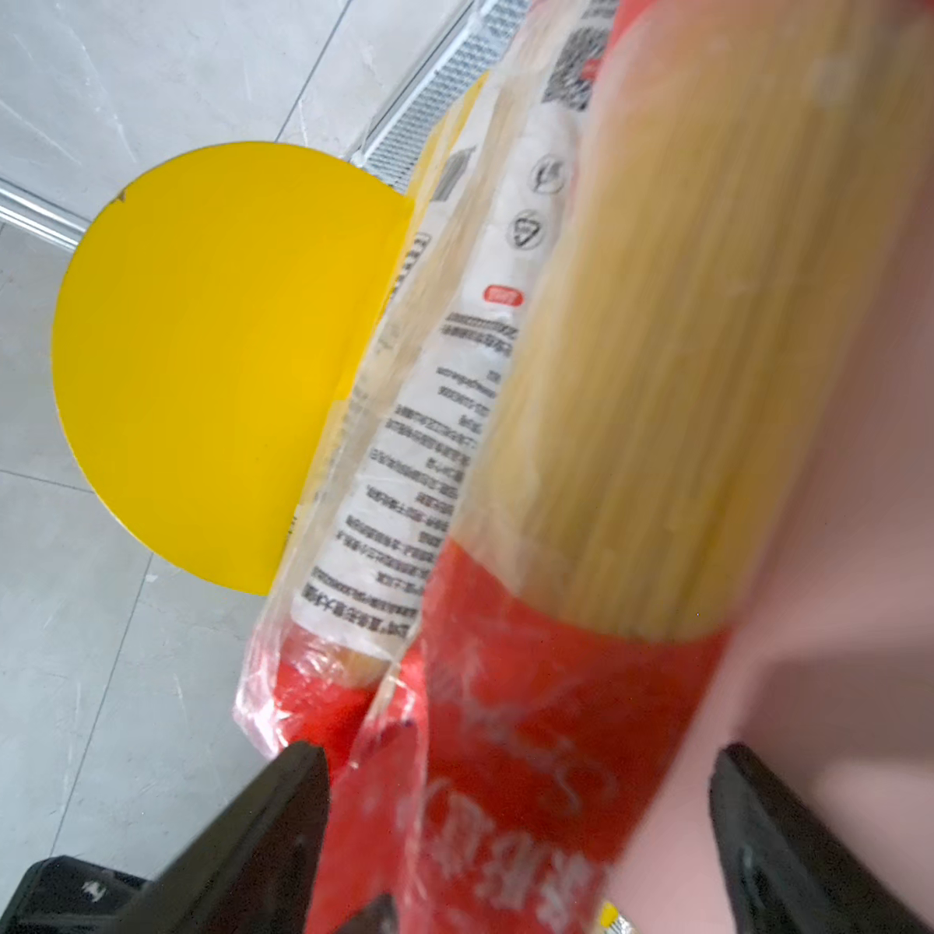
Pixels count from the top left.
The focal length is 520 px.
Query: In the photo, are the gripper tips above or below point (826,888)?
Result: Above
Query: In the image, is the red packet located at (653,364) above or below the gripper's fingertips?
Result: Above
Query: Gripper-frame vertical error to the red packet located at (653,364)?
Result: Up: 6.2 cm
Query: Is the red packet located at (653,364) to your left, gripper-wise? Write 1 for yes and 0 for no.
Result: 0
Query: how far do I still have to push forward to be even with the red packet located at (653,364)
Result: Around 2.5 cm
